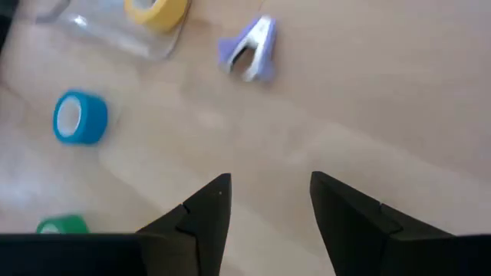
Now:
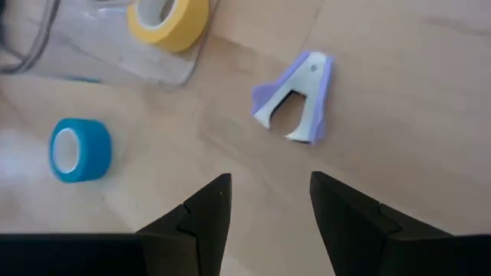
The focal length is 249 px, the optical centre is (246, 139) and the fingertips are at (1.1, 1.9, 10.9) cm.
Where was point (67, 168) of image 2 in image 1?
[68, 132]
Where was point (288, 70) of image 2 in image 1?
[244, 31]
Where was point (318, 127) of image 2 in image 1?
[265, 65]
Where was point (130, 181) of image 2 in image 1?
[124, 140]
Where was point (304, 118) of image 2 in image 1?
[255, 62]
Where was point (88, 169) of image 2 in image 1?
[86, 134]
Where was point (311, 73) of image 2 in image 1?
[260, 32]
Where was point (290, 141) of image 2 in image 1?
[247, 82]
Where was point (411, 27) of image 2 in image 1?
out of view
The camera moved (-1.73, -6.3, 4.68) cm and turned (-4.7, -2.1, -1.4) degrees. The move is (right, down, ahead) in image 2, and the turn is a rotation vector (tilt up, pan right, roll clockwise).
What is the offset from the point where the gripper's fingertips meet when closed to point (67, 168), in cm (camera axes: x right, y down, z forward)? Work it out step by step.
Same point in image 1: (68, 132)
Lens distortion: small
Corrected for the turn = (68, 132) rotated by (4.7, 2.1, 1.4) degrees = (81, 108)
Shift in y = 108 − 168 = -60 px
Pixels from centre = 108 − 139 = -31 px
Depth = (focal length × move down − pixels from centre × move ahead) ÷ shift = (249 × (-6.3) − (-31) × 4.68) ÷ (-60) = (-1568.7 − (-145.08)) ÷ (-60) = -1423.62 ÷ (-60) = 23.7 cm
Right of the camera ≈ -17.2 cm
Down from the camera ≈ 2.8 cm
Offset = (right, down, depth) − fingertips = (-17.2, 2.8, 23.7) − (1.1, 1.9, 10.9) = (-18.3, 0.9, 12.8) cm
Between the fingers? no
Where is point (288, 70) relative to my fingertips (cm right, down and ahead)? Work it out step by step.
Same point in image 1: (244, 31)
Lens distortion: small
Corrected for the turn = (244, 31) rotated by (4.7, 2.1, 1.4) degrees = (256, 6)
Shift in y = 6 − 70 = -64 px
Pixels from centre = 6 − 139 = -133 px
Depth = (focal length × move down − pixels from centre × move ahead) ÷ shift = (249 × (-6.3) − (-133) × 4.68) ÷ (-64) = (-1568.7 − (-622.44)) ÷ (-64) = -946.26 ÷ (-64) = 14.8 cm
Right of the camera = (x − centre x) × depth ÷ focal length = (288 − 246) × 14.8 ÷ 249 = 2.5 cm
Down from the camera = (y − centre y) × depth ÷ focal length = (70 − 139) × 14.8 ÷ 249 = -4.1 cm
Offset = (right, down, depth) − fingertips = (2.5, -4.1, 14.8) − (1.1, 1.9, 10.9) = (1.4, -6.0, 3.9) cm
Between the fingers? no
